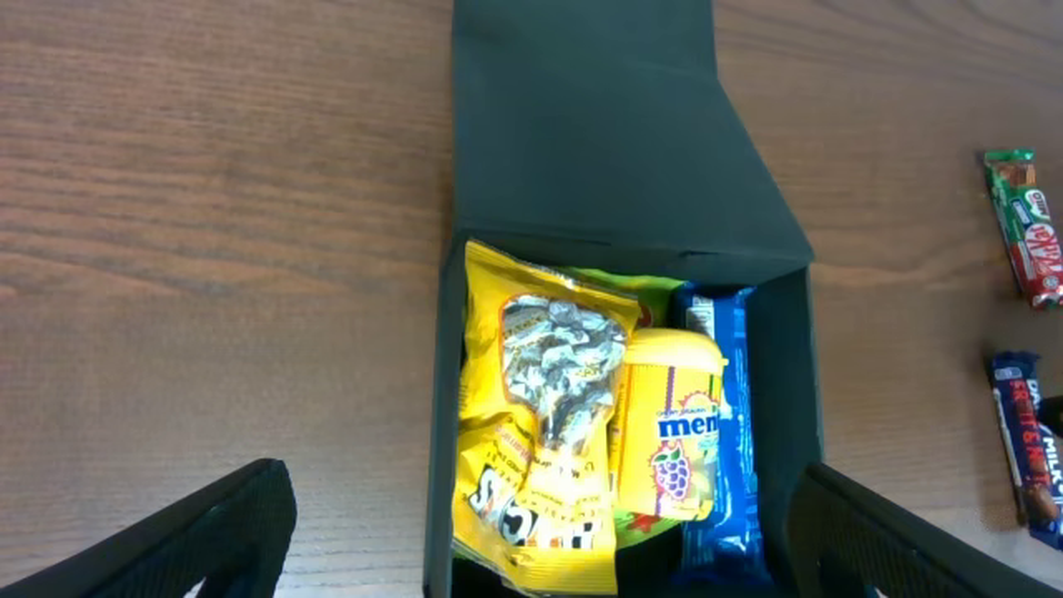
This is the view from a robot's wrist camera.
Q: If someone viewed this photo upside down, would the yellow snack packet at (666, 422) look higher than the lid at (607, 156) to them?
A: yes
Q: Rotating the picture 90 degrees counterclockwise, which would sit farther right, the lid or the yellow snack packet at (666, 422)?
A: the yellow snack packet
